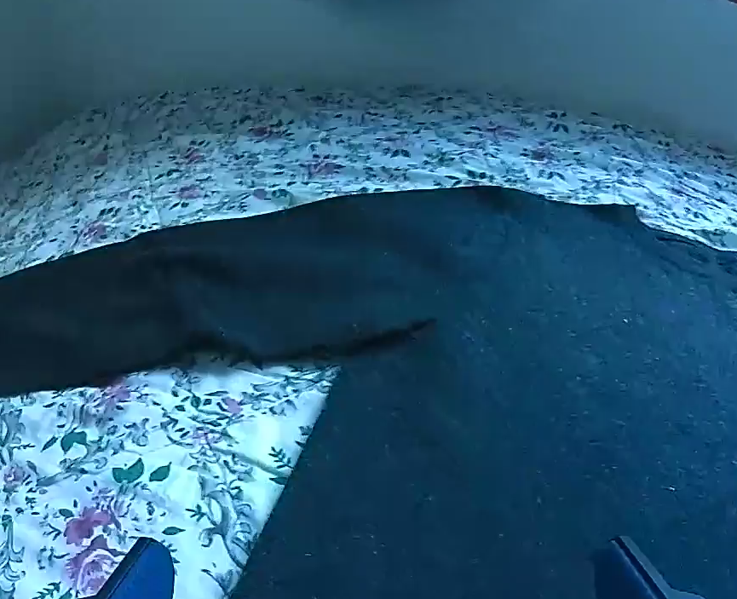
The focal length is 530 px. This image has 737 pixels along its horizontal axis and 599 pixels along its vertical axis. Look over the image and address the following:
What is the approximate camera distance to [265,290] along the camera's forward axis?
31.3cm

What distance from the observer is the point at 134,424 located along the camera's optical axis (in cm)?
23.3

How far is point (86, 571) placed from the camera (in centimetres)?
16.5

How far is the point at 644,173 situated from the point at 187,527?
52.2cm

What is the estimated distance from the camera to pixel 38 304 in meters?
0.307

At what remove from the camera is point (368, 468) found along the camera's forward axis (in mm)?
210

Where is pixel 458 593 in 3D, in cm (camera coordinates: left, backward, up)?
(-3.2, -16.1, -10.2)

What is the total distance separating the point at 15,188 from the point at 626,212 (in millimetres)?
706

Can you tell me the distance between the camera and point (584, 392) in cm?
24.5

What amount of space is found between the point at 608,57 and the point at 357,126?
36.6 centimetres

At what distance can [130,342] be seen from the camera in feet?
0.908

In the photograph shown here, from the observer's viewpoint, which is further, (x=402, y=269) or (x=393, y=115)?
(x=393, y=115)

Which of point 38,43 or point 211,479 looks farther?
point 38,43

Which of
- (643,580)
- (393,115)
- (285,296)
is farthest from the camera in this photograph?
(393,115)

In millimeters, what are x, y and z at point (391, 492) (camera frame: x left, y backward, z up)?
(-9, -199, -76)

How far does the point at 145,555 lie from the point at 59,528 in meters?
0.136

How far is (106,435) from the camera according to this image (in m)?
0.228

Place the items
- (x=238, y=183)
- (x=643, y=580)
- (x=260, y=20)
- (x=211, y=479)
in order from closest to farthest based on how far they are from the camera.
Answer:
(x=643, y=580) < (x=211, y=479) < (x=238, y=183) < (x=260, y=20)

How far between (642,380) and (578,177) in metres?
0.280

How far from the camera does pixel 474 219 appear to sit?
385 mm

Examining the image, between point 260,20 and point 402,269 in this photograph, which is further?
point 260,20

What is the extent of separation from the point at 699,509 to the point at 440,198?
295mm

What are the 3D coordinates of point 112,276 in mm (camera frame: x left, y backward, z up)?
(176, -333, 22)
